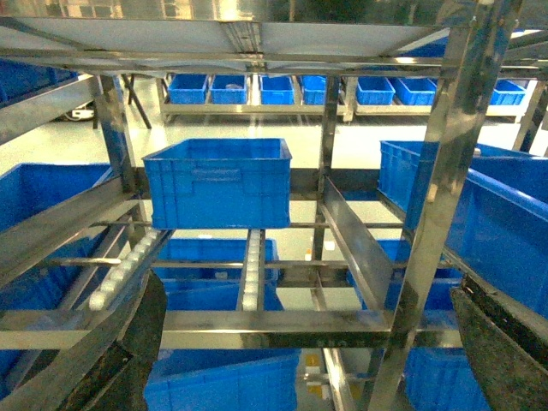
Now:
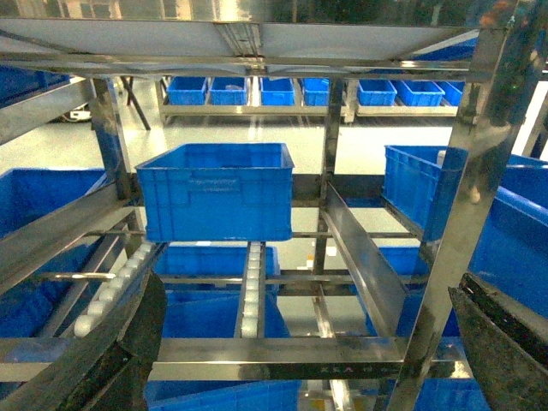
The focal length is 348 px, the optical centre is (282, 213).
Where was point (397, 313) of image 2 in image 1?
[386, 290]
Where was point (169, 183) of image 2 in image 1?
[174, 173]
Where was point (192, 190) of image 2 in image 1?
[195, 180]
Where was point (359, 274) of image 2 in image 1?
[353, 259]
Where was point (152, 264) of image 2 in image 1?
[158, 250]
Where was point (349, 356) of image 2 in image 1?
[342, 327]
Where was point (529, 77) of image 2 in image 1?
[492, 69]
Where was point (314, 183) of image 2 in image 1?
[312, 177]
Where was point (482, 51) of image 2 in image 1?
[452, 48]
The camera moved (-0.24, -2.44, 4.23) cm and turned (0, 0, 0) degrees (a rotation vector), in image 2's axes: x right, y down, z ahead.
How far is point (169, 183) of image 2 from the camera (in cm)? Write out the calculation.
Same point in image 1: (174, 173)
Lens distortion: small
With the camera's turn undone = (174, 173) rotated by (0, 0, 0) degrees = (174, 173)
Shift in y = 173 - 183 = -10 px
Pixels from centre = 173 - 213 = -40 px
Depth = (focal length * move down - pixels from centre * move ahead) / shift = (348 * (-2.44) - (-40) * 4.23) / (-10) = (-849.12 - (-169.2)) / (-10) = -679.92 / (-10) = 68.0 cm
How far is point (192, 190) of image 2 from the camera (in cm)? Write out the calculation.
Same point in image 1: (195, 180)
Lens distortion: small
With the camera's turn undone = (195, 180) rotated by (0, 0, 0) degrees = (195, 180)
Shift in y = 180 - 190 = -10 px
Pixels from centre = 180 - 213 = -33 px
Depth = (focal length * move down - pixels from centre * move ahead) / shift = (348 * (-2.44) - (-33) * 4.23) / (-10) = (-849.12 - (-139.59)) / (-10) = -709.53 / (-10) = 71.0 cm
